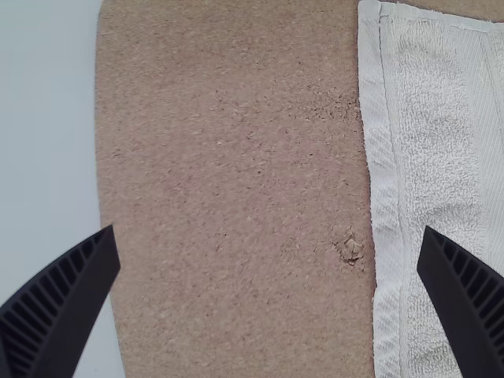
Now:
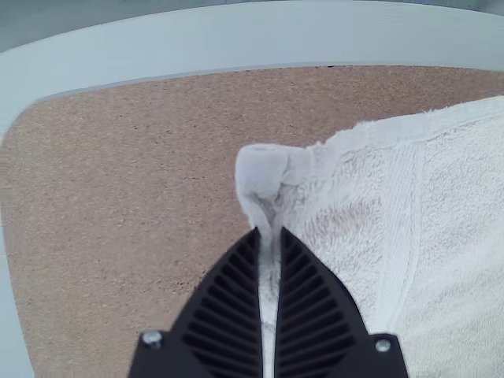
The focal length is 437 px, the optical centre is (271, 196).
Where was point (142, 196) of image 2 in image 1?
[268, 25]
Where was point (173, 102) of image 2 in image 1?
out of view
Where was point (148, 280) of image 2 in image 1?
[276, 107]
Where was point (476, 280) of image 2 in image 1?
out of view
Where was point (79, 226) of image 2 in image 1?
[194, 57]
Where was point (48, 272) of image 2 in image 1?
[148, 112]
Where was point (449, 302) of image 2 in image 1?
out of view
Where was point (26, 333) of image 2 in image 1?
[106, 196]
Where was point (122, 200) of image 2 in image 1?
[245, 29]
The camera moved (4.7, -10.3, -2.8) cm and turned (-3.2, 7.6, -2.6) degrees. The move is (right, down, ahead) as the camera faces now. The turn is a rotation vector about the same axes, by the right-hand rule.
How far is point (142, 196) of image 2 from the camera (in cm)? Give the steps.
Match in image 1: (268, 25)
Lens distortion: too large to triangulate
Estimated depth ≈ 23.5 cm
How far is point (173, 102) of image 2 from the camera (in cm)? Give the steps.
Match in image 1: out of view, so can't triangulate
Estimated depth ≈ 23.9 cm
